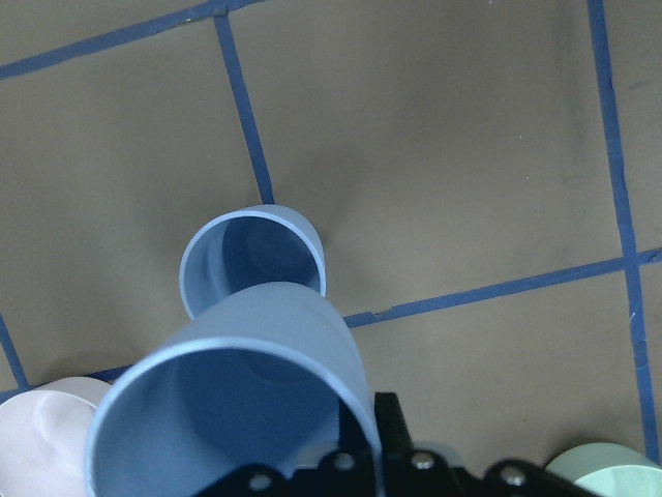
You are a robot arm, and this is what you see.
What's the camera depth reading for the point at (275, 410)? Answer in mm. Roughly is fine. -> 210
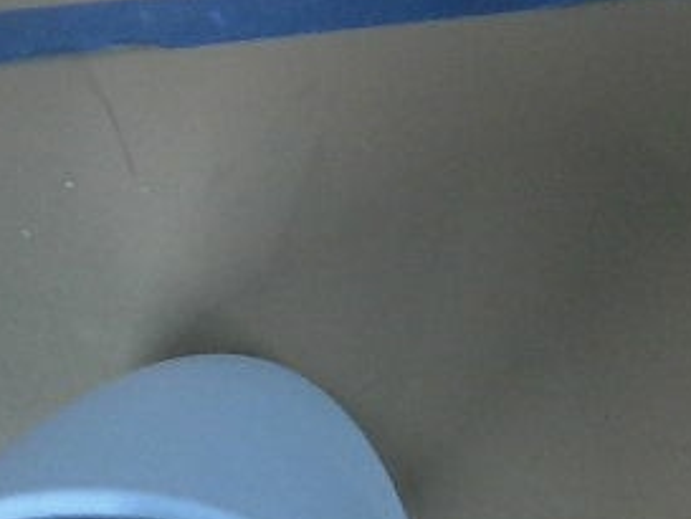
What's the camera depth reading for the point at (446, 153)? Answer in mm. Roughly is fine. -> 214
